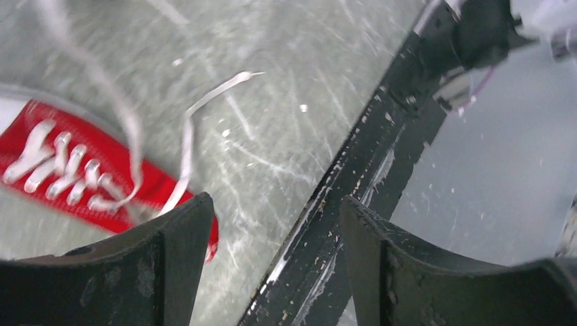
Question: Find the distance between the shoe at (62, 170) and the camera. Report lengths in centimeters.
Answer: 24.8 cm

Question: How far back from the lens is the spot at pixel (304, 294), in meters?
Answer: 0.371 m

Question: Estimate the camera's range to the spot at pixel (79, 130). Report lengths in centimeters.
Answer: 25.7 cm

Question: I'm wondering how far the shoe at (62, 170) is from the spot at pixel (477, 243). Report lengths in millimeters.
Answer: 581 mm

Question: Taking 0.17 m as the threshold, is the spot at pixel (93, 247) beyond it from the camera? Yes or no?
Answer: No

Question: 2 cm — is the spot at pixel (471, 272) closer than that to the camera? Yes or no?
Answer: No

